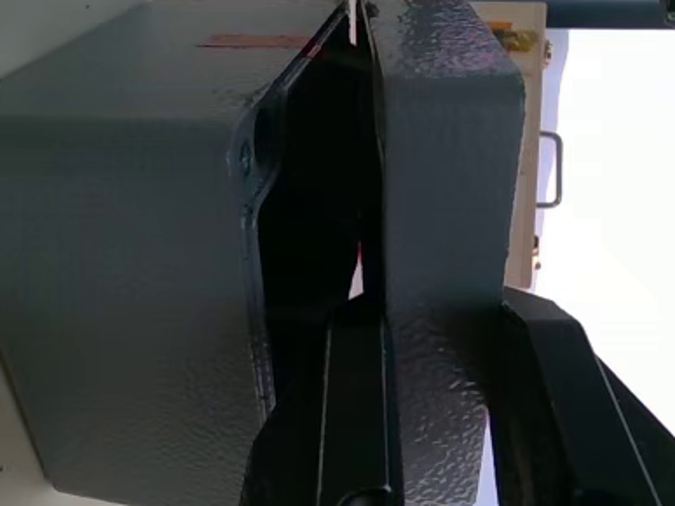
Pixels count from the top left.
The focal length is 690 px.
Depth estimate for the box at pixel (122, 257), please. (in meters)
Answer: 0.087
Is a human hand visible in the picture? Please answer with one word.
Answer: No
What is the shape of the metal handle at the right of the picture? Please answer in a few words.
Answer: A squared U shape
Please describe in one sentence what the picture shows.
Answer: Black gripper fingers are positioned on either side of the edge of a partly open grey box, with a beige object bearing a metal handle in the background.
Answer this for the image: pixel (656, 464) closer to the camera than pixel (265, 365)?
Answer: yes
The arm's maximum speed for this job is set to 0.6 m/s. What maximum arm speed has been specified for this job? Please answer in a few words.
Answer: 0.6 m/s
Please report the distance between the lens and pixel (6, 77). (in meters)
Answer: 0.102
